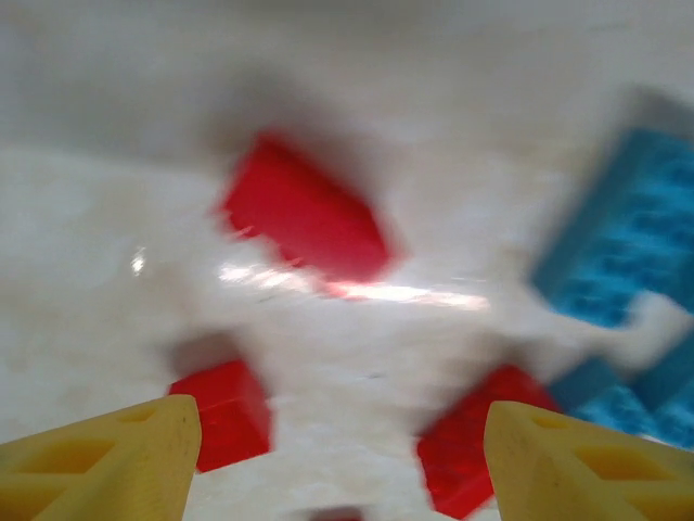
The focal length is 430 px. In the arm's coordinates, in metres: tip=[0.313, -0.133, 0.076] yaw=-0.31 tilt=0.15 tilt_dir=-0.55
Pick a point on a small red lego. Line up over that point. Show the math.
Small red lego: pixel (283, 198)
Where the gripper would land: (316, 272)
Gap right in the picture ≈ -0.009 m
Gap up in the picture ≈ 0.039 m
Picture right, in the arm's axes = (cos(yaw), sin(yaw)) = (cos(-0.31), sin(-0.31)) = (0.952, -0.305)
Picture up, in the arm's axes = (-sin(yaw), cos(yaw)) = (0.305, 0.952)
Move = gap right × picture right + gap up × picture up = -0.009 × (0.952, -0.305) + 0.039 × (0.305, 0.952) = (0.003, 0.040) m
New position = tip + move = (0.313, -0.133) + (0.003, 0.040) = (0.316, -0.093) m
Length of the move = √(0.003² + 0.040²) = 0.040 m
Lined up to begin with (within 0.02 m)? 0.040 ≥ 0.02, so no
